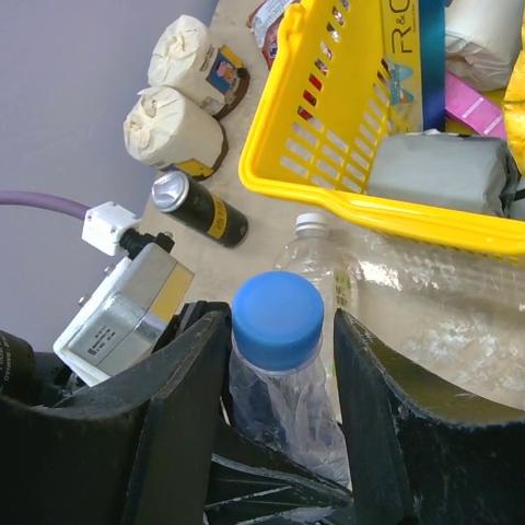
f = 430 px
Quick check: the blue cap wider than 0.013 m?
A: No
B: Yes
B
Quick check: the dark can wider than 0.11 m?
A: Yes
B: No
B
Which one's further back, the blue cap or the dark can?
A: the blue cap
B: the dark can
B
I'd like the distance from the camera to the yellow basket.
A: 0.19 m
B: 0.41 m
B
